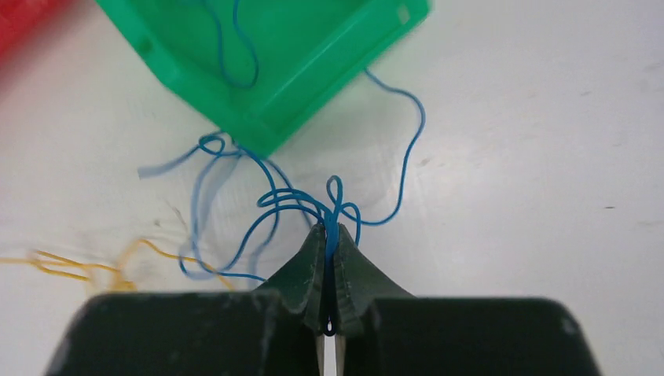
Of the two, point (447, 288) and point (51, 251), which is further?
point (51, 251)

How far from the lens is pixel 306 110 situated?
18.5 cm

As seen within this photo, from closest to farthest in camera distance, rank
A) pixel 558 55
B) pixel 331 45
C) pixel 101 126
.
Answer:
pixel 331 45, pixel 558 55, pixel 101 126

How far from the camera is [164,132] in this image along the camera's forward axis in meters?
0.23

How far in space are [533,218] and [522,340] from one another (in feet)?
0.69

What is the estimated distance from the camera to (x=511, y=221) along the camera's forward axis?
212 millimetres

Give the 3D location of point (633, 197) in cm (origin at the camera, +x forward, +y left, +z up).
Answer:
(20.5, -18.5, -0.6)

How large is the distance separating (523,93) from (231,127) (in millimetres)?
176

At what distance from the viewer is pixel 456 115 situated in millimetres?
212

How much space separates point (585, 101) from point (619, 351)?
0.513 feet

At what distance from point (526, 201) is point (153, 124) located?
0.25 meters

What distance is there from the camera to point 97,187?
0.769ft

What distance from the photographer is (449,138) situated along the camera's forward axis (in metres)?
0.21

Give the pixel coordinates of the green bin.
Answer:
[298,62]

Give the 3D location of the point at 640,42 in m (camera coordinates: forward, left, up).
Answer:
(0.202, -0.184, 0.087)

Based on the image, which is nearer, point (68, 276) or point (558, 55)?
point (558, 55)

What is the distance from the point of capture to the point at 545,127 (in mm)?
208

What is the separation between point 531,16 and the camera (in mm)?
206

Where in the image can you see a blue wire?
(337, 208)
